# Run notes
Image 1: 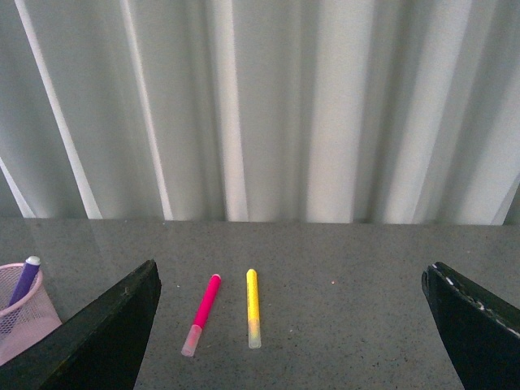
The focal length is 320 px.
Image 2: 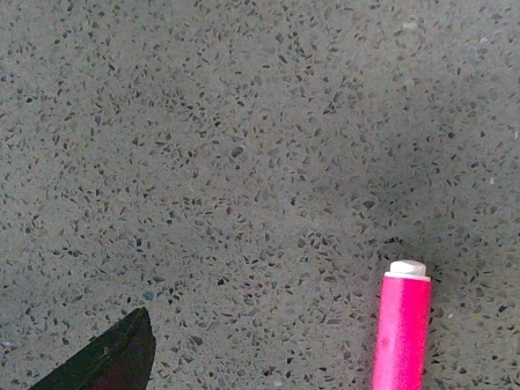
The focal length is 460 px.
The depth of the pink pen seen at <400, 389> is 139 mm.
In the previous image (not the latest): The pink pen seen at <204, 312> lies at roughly 443 mm from the camera.
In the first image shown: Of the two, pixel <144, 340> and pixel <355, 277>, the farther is pixel <355, 277>.
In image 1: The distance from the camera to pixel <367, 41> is 469 mm.
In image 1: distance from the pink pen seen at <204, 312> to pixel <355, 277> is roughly 238 mm
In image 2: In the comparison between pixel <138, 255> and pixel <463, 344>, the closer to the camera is pixel <463, 344>.
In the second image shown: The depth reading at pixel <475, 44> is 165 mm.
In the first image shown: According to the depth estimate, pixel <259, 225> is 643 mm from the camera.
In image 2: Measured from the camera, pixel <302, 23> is 179 mm away.
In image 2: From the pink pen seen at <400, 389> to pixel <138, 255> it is 103 mm.
